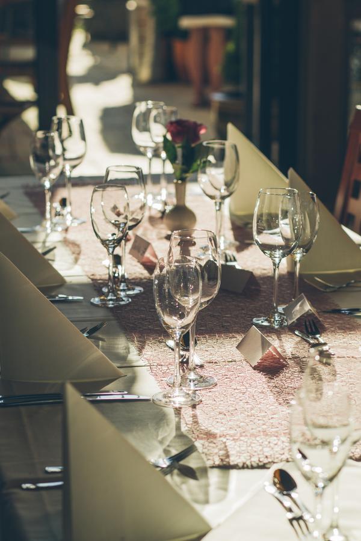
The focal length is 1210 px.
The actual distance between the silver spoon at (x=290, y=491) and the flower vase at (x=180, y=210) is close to three feet.
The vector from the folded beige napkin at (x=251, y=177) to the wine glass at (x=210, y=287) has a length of three feet.
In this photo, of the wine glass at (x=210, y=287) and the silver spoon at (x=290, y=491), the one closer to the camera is the silver spoon.
